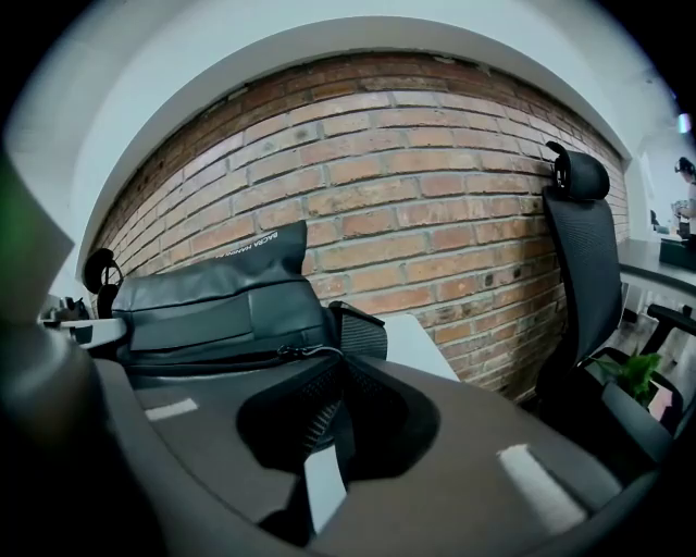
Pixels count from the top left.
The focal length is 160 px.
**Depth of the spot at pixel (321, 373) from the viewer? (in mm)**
Approximately 85 millimeters.

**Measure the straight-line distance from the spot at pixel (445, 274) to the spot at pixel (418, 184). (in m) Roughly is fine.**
Approximately 0.21 meters.

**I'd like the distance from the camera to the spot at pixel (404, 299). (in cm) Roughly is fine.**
Approximately 36 centimeters.

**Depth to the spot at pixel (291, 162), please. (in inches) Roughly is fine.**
Approximately 12 inches.

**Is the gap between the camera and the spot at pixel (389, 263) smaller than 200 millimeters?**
No.

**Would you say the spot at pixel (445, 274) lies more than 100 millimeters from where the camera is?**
Yes.

